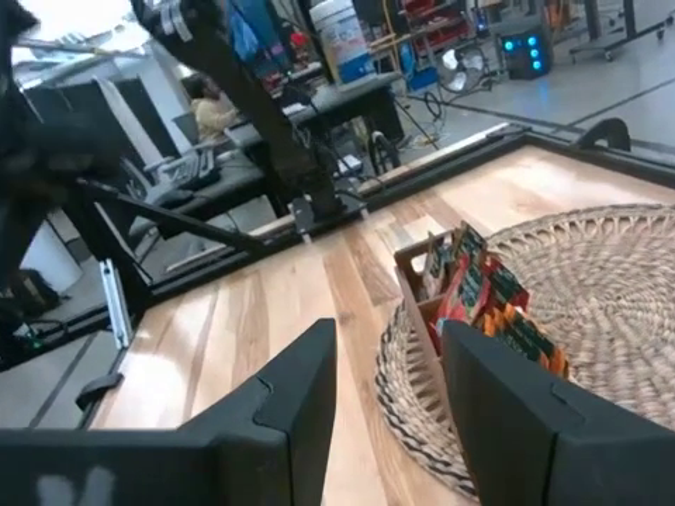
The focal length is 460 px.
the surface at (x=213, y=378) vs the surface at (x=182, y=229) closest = surface at (x=213, y=378)
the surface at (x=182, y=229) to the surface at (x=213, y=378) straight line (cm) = 32
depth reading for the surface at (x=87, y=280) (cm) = 381
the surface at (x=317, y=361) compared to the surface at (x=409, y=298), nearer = surface at (x=317, y=361)
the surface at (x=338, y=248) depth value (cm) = 71
